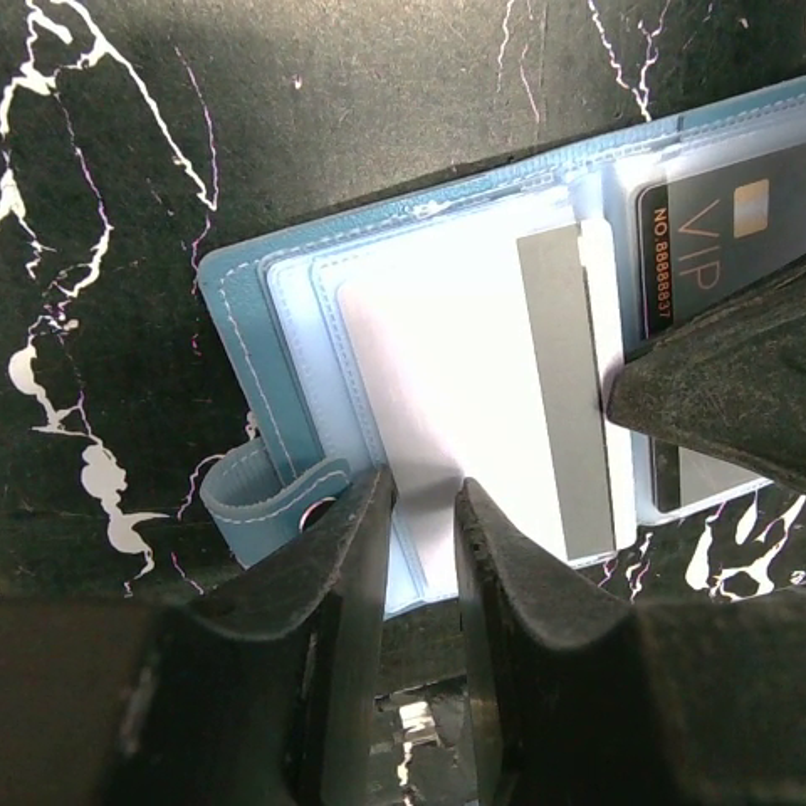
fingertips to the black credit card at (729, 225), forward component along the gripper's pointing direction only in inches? 1.6 in.
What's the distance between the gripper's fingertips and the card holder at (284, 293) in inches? 2.1 in.
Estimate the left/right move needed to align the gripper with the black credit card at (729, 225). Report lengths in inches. Right by 2.7 in.
